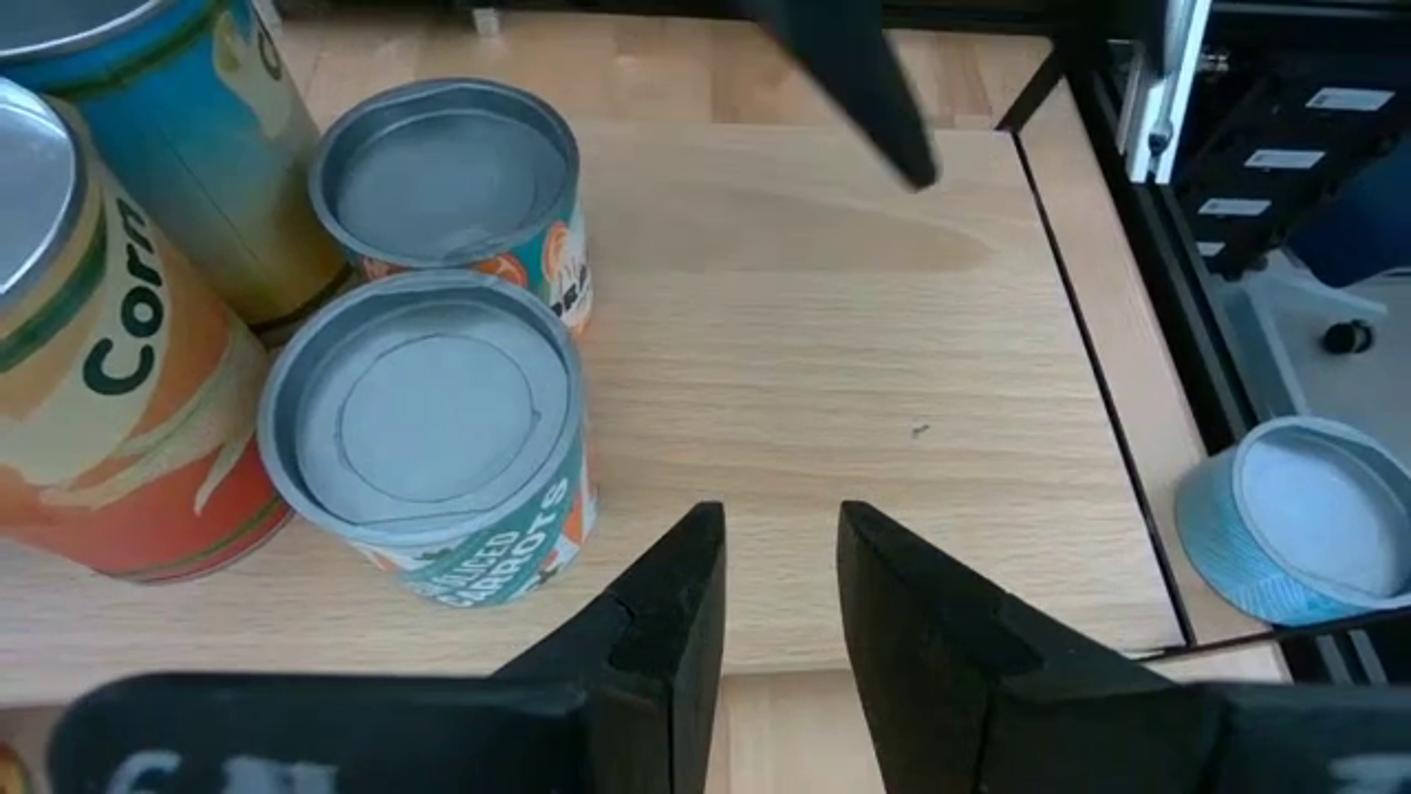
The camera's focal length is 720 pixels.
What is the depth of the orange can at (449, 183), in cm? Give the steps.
True size ≈ 6.6 cm
Edge pixels: (319, 148), (583, 219)
Size in the image = √((583 − 319)² + (219 − 148)²) = 273 px
Distance = focal length × true size ÷ size in the image = 720 × 6.6 ÷ 273 = 17.4 cm
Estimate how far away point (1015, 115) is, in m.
0.28
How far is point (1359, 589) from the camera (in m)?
0.22
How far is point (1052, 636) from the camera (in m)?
0.07
